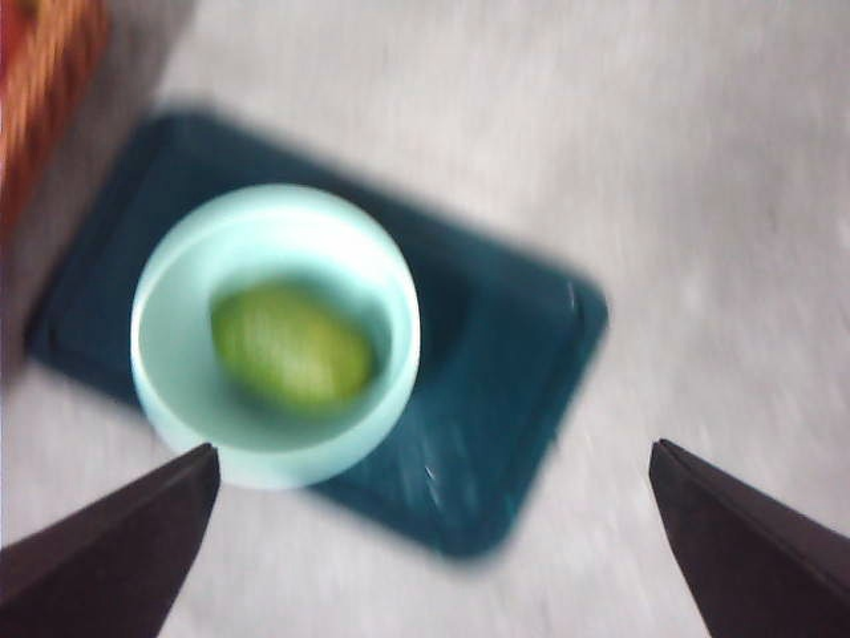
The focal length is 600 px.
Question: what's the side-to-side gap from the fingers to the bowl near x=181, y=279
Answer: 10.7 cm to the left.

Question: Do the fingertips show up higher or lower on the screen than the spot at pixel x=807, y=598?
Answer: Higher.

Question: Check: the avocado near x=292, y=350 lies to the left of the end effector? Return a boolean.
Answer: True

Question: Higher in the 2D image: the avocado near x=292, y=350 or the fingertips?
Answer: The avocado near x=292, y=350.

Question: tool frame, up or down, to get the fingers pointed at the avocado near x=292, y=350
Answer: Down.

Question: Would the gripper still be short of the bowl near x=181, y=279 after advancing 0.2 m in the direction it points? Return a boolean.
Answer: False

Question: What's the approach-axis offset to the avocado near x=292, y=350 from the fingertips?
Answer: ~12.8 cm.

